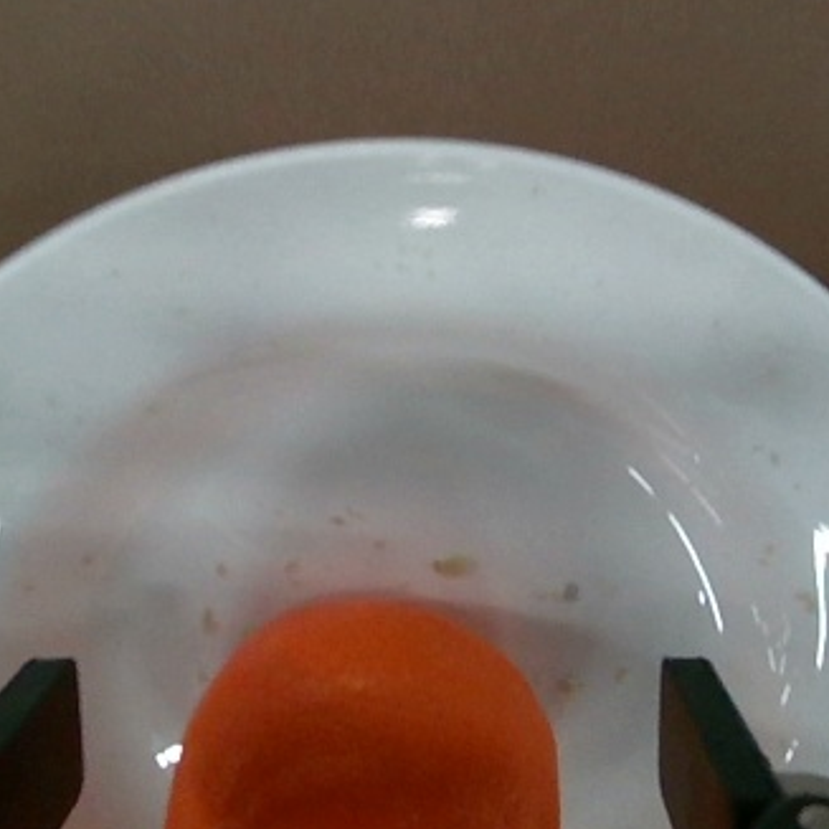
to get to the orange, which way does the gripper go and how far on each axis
0.000 m left; 0.006 m down; 0.015 m back.
